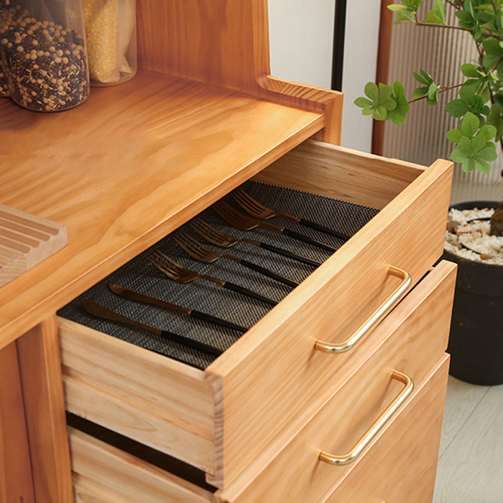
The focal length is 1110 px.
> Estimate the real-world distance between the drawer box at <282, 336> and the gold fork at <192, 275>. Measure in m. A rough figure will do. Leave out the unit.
0.3
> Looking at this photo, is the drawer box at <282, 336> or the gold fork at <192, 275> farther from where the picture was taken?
gold fork
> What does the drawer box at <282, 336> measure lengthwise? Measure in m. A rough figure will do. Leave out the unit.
0.4
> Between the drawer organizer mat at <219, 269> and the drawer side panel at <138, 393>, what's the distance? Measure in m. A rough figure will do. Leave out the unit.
0.3
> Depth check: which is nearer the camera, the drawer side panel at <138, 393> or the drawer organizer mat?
drawer side panel
